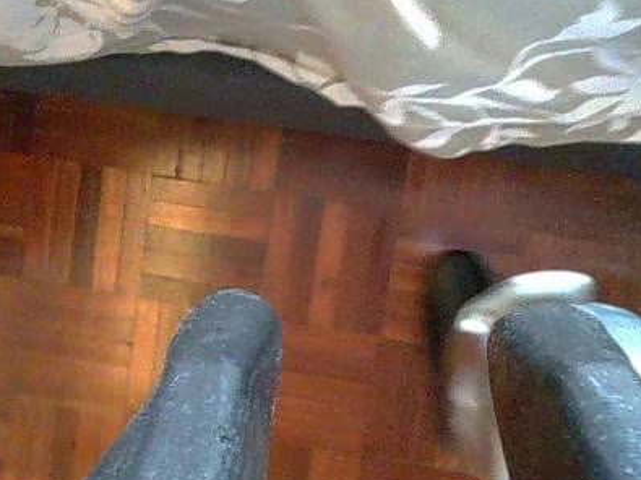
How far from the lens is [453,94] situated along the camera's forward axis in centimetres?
33.4

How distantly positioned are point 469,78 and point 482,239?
38.9cm

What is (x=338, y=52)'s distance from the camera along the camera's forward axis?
315 millimetres

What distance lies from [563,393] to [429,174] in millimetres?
630

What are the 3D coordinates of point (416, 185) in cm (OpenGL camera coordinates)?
(10.0, 5.6, -69.2)

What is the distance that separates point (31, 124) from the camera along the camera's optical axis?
2.387 ft

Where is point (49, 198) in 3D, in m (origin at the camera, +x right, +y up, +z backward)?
(-0.298, 0.044, -0.730)

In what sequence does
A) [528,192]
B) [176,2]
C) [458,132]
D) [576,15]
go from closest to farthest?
[576,15] < [176,2] < [458,132] < [528,192]

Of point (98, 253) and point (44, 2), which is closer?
point (44, 2)

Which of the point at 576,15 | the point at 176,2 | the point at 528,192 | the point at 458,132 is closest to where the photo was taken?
the point at 576,15

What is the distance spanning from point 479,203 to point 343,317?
0.19 meters

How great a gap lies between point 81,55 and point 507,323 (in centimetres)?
36.1

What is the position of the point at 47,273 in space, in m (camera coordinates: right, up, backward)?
(-0.304, -0.038, -0.734)

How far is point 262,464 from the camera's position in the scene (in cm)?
7.6

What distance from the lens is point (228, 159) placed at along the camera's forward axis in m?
0.71

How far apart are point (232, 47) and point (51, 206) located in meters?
0.44

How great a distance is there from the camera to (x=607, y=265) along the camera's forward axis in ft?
2.22

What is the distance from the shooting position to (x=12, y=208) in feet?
2.42

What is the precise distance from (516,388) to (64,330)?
2.372ft

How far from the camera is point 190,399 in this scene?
0.07 metres

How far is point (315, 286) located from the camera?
709 millimetres

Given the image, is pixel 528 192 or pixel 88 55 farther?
pixel 528 192
